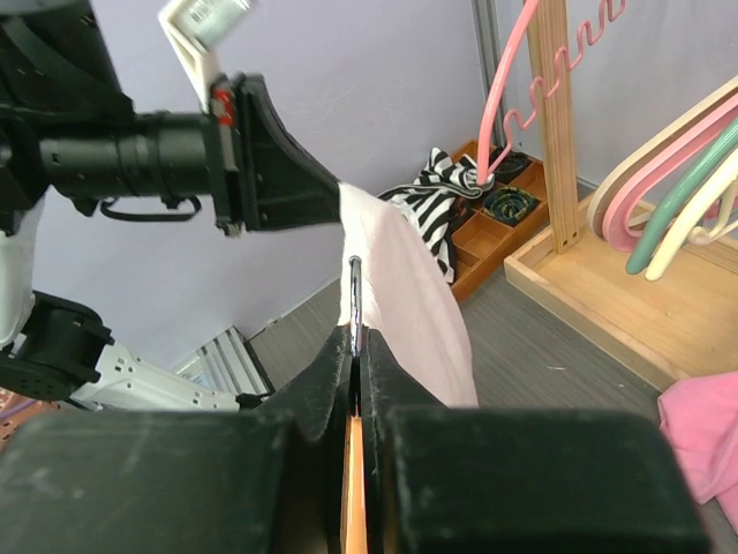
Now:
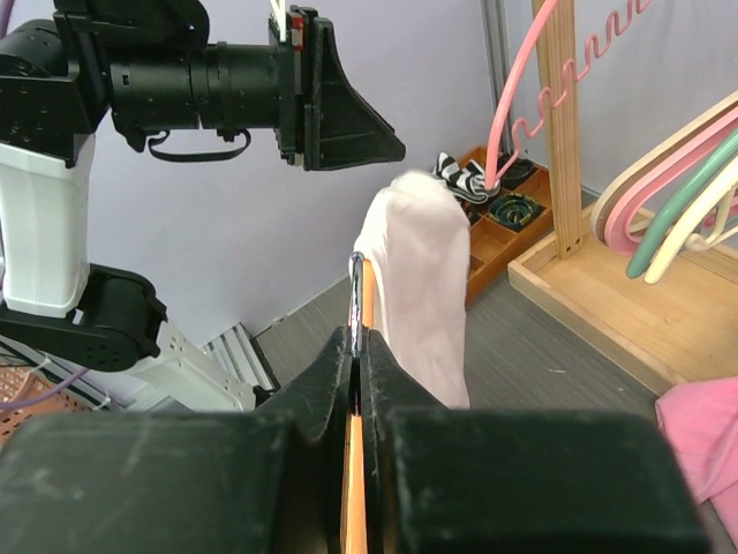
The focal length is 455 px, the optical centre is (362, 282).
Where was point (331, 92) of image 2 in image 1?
moved
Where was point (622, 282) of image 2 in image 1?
[621, 276]
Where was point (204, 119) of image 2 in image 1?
moved
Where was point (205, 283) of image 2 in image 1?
[196, 286]
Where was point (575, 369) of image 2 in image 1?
[575, 366]
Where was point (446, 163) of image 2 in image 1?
[439, 158]
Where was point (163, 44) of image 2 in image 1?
moved
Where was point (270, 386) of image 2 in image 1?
[264, 389]
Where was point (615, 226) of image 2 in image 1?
[613, 220]
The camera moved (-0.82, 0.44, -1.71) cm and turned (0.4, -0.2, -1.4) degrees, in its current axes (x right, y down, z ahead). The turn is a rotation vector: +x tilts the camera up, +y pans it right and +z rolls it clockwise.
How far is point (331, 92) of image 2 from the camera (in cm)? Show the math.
In image 1: it moved, so can't triangulate
Estimated depth ~ 31.6 cm
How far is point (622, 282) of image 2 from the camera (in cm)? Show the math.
In image 1: (621, 276)
Lens distortion: small
Without the rotation = (621, 276) rotated by (-0.4, 0.2, 1.4) degrees = (623, 286)
Shift in y = 286 - 282 = 4 px, too small to triangulate
Estimated depth ~ 73.3 cm
